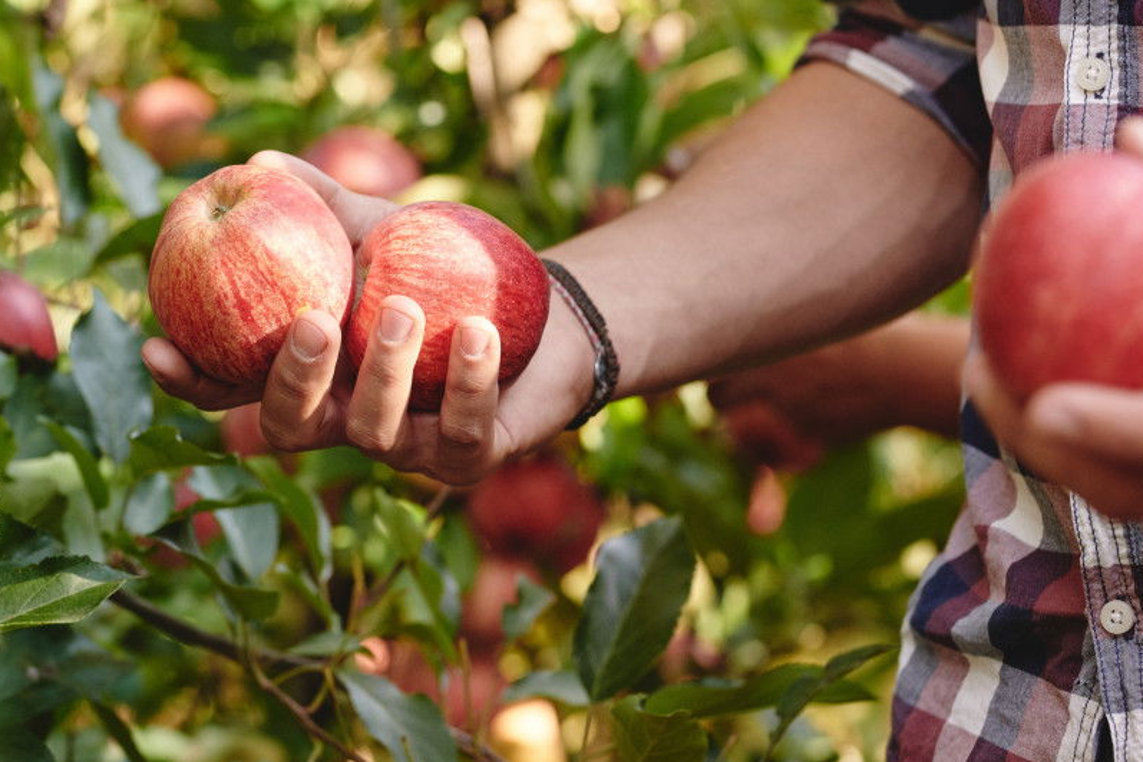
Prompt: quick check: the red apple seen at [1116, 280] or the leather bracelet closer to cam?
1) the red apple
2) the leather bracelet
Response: 1) the red apple

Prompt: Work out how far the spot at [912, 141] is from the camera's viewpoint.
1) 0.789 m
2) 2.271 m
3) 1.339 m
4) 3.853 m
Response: 1) 0.789 m

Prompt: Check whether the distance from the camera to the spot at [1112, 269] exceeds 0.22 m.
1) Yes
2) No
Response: 1) Yes

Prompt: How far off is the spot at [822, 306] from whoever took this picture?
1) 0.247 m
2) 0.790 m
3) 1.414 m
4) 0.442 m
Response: 2) 0.790 m

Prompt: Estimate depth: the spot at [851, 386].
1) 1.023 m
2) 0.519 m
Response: 1) 1.023 m

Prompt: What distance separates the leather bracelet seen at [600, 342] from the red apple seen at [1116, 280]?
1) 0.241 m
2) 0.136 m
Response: 1) 0.241 m

